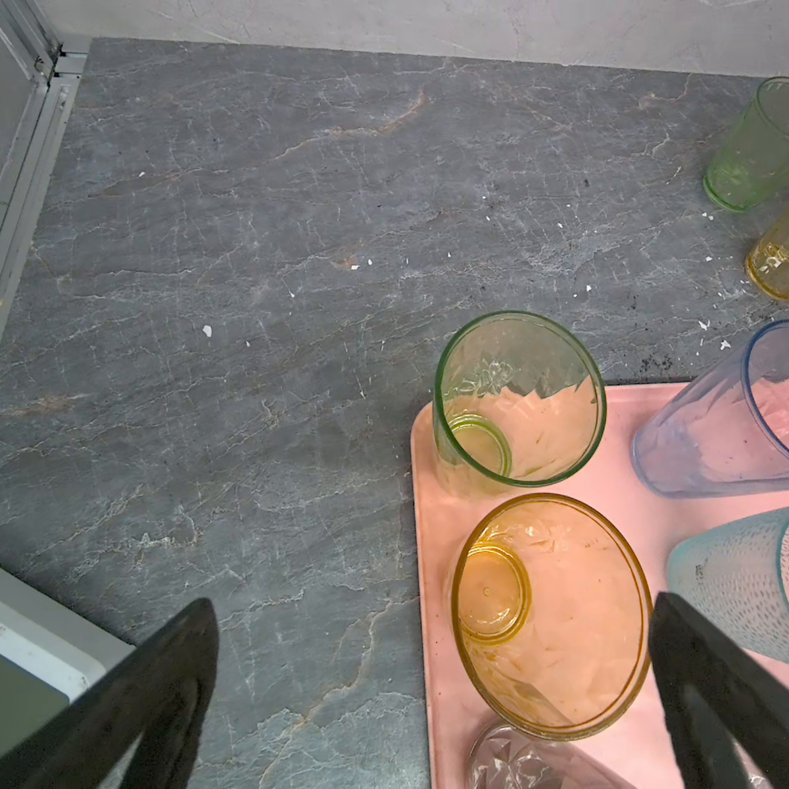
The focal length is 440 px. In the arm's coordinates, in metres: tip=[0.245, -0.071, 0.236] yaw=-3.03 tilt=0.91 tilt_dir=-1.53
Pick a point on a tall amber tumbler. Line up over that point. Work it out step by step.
Tall amber tumbler: pixel (550, 615)
Where the gripper would land: (401, 605)
Gap right in the picture ≈ 0.090 m
Gap up in the picture ≈ -0.006 m
Picture right, in the arm's axes = (cos(yaw), sin(yaw)) = (cos(-3.03), sin(-3.03)) = (-0.994, -0.111)
Picture up, in the arm's axes = (-sin(yaw), cos(yaw)) = (0.111, -0.994)
Move = gap right * picture right + gap up * picture up = 0.090 * (-0.994, -0.111) + (-0.006) * (0.111, -0.994) = (-0.090, -0.004) m
Target = tip + move = (0.245, -0.071) + (-0.090, -0.004) = (0.155, -0.075) m
Length of the move = sqrt((-0.090)^2 + (-0.004)^2) = 0.090 m
Lined up before the move (within 0.02 m)? 0.090 >= 0.02, so no
